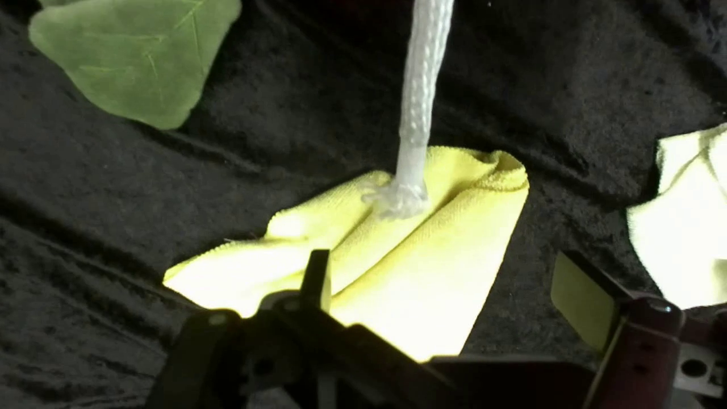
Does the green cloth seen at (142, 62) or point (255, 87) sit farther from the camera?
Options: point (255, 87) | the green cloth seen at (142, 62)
point (255, 87)
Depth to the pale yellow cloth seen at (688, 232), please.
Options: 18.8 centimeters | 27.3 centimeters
27.3 centimeters
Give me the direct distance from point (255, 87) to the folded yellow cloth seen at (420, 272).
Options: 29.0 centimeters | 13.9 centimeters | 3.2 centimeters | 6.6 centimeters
13.9 centimeters
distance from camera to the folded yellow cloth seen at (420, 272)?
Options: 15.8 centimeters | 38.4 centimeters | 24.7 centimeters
24.7 centimeters
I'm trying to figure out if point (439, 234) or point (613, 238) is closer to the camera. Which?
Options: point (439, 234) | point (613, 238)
point (439, 234)
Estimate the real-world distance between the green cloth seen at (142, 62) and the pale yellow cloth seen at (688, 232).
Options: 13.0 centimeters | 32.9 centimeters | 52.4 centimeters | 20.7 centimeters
32.9 centimeters
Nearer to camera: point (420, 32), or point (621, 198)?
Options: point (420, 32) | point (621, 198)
point (420, 32)
